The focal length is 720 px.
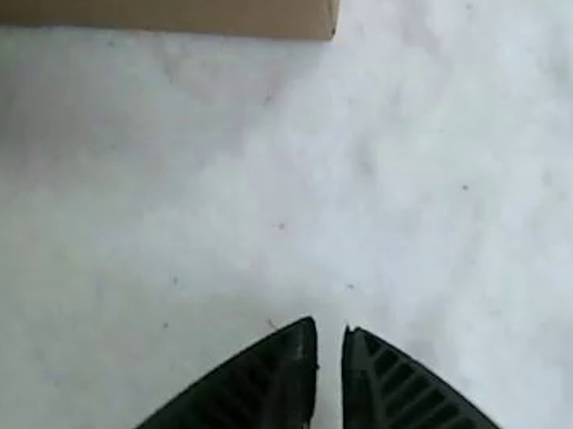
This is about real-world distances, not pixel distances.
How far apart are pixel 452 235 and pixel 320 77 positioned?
5.2cm

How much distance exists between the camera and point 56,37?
0.643 feet

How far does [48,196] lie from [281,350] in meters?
0.088

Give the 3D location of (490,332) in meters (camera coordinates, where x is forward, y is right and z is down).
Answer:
(0.170, 0.049, 0.028)

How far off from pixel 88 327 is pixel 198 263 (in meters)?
0.031

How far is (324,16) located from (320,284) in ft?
0.208

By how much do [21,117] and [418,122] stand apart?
0.333ft

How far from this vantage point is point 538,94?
0.588ft

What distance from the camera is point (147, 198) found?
186 mm

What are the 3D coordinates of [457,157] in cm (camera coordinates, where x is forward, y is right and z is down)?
(17.9, 4.2, -1.4)

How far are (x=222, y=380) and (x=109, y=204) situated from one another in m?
0.080

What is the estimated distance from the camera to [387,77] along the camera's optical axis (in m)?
0.184

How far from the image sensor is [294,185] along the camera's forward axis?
182mm

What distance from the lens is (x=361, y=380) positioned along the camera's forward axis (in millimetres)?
120

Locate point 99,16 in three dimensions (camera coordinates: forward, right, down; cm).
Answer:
(18.6, -4.6, -4.9)

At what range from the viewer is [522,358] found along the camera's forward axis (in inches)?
6.63

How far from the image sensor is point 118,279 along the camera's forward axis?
183 millimetres

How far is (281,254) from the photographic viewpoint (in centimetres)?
17.9
